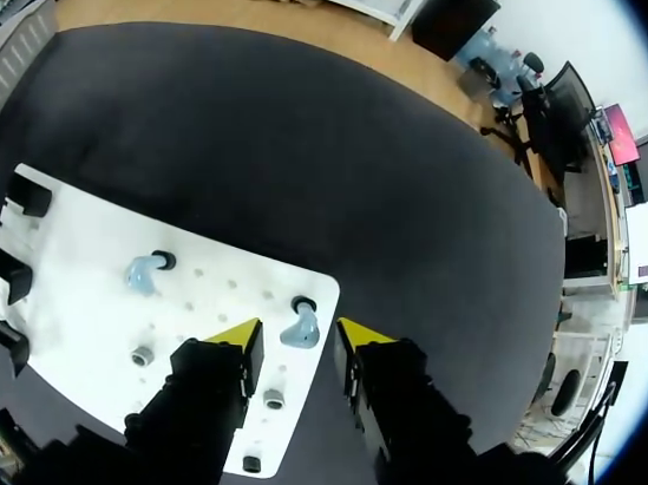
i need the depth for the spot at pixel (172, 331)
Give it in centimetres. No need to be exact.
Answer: ~12 centimetres
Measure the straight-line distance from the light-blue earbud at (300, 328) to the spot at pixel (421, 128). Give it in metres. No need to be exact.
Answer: ~0.18 metres
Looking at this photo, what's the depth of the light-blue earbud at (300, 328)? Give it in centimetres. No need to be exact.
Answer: ~10 centimetres
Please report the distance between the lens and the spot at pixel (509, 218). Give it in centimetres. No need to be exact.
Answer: ~20 centimetres
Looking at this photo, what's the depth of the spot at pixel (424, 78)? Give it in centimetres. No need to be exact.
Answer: ~118 centimetres
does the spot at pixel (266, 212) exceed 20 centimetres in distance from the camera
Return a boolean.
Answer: False
